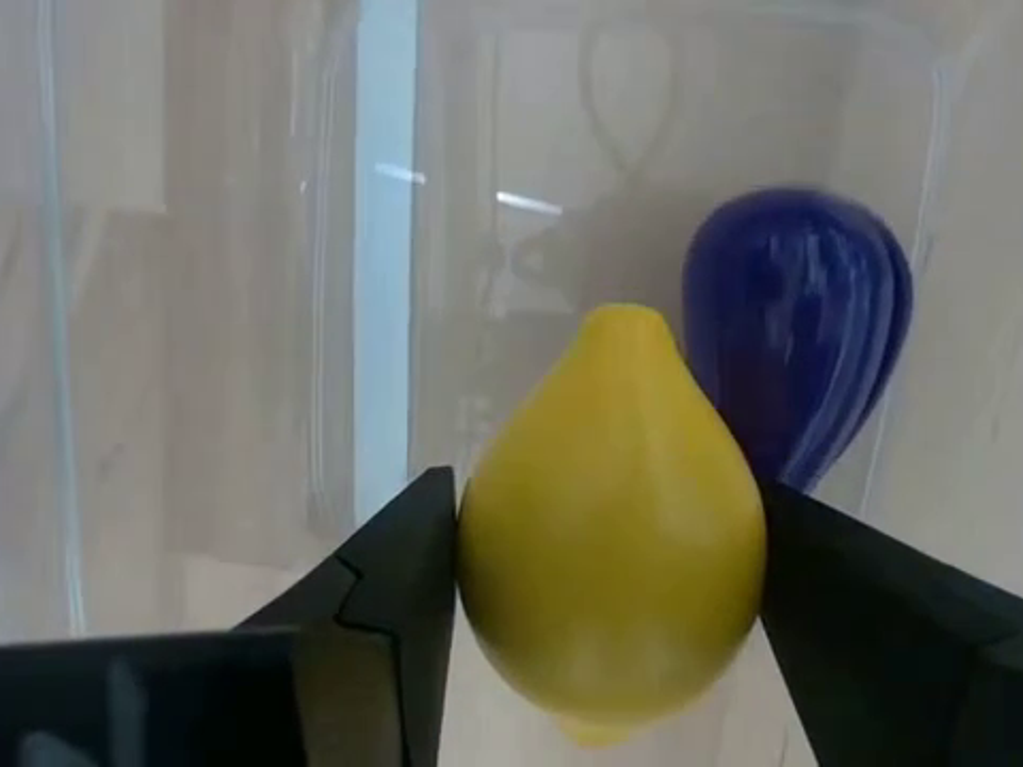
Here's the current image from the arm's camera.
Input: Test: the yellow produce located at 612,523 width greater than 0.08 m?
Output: No
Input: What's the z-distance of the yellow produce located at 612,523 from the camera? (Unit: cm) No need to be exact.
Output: 8 cm
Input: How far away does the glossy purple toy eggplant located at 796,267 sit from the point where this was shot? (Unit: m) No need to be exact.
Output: 0.11 m
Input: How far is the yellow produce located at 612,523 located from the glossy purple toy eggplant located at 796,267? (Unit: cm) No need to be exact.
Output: 5 cm
